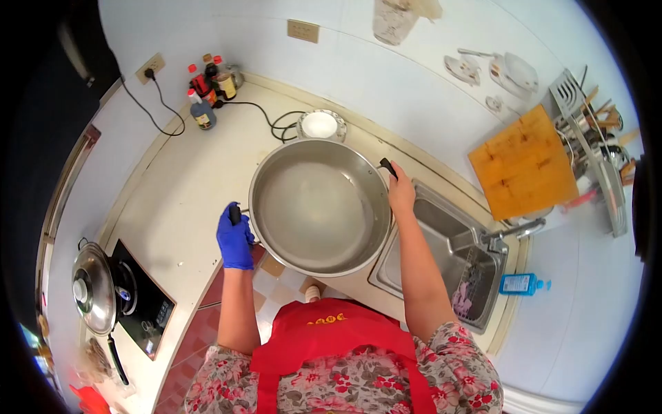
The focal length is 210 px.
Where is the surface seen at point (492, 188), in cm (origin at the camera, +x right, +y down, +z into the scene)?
(49.7, -6.3, 48.8)

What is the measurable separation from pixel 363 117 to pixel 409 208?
0.482m

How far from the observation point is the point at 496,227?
28.40 inches

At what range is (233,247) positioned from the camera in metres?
0.337

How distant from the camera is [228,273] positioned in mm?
334

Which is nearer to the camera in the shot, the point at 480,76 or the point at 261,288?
the point at 480,76

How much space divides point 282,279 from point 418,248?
1.091m

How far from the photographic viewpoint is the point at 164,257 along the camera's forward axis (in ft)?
2.021

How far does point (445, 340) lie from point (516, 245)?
962mm

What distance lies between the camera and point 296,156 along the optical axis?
59.3 centimetres

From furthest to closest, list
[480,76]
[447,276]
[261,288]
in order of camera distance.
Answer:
[261,288]
[447,276]
[480,76]

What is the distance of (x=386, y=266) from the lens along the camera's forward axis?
27.62 inches

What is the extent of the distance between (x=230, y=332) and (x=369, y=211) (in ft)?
1.551

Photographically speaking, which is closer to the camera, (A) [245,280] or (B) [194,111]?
(A) [245,280]

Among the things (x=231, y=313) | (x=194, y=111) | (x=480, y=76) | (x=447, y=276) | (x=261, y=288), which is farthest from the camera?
(x=261, y=288)

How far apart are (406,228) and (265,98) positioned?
782mm

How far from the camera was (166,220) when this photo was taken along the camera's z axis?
65.3cm

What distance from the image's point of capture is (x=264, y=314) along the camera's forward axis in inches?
48.05

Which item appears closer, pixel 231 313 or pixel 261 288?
pixel 231 313

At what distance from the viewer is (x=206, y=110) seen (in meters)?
0.682

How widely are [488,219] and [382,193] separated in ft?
1.962

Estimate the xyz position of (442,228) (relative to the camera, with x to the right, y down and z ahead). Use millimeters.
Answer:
(652, 104, 1048)

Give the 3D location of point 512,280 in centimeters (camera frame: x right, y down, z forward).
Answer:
(79.0, 29.9, 59.4)
